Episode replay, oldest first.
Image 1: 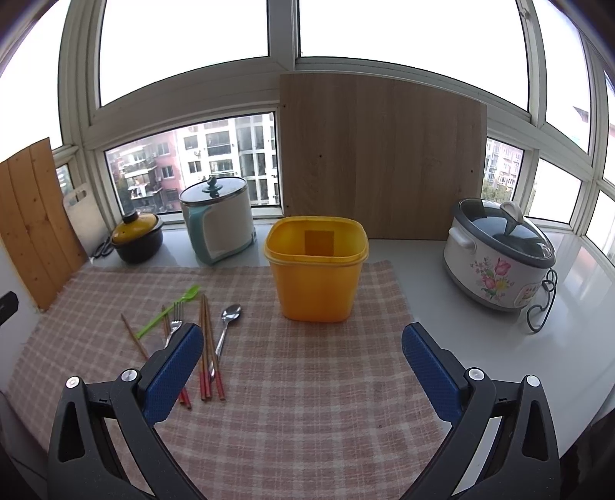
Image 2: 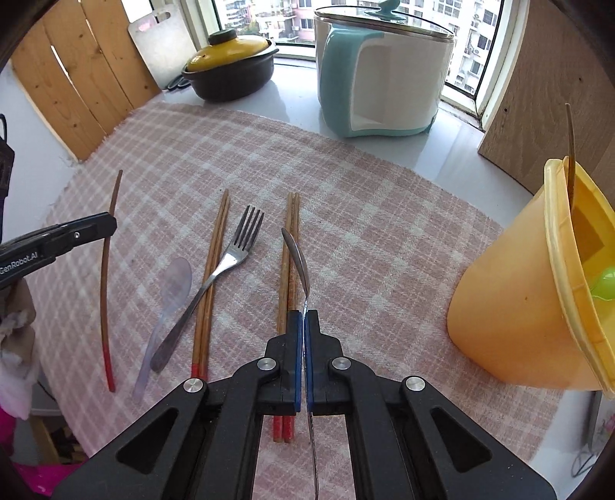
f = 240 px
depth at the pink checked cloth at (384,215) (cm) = 21.1
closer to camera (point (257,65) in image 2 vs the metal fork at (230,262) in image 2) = metal fork at (230,262) in image 2
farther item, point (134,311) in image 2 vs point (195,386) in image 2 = point (134,311) in image 2
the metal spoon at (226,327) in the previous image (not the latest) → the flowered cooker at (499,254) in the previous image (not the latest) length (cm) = 48.6
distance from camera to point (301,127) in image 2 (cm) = 27.3
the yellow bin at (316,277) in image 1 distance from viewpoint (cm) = 31.0
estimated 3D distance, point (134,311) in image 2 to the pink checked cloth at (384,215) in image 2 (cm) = 26.8
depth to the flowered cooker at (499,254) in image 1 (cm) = 30.1
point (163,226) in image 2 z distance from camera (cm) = 22.9
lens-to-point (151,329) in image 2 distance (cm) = 18.5
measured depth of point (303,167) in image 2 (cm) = 24.1
